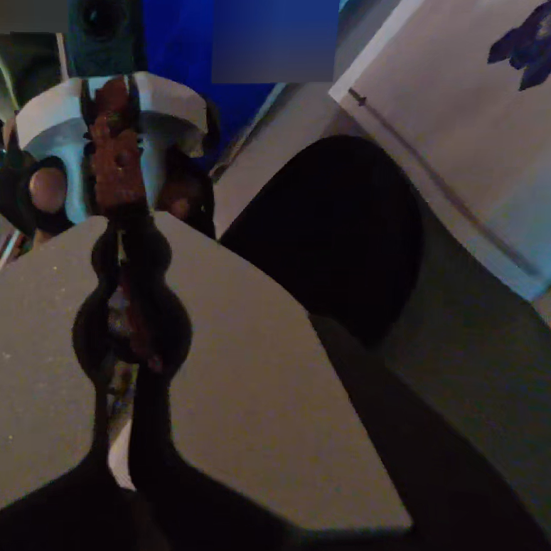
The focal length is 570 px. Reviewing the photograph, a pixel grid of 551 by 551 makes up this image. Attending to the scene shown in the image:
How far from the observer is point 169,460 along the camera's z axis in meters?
0.070

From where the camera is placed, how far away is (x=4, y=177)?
7.365ft

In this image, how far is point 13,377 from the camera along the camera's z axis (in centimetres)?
7.5

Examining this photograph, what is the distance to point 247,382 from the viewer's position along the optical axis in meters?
0.083

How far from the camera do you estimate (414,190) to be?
22.6 centimetres
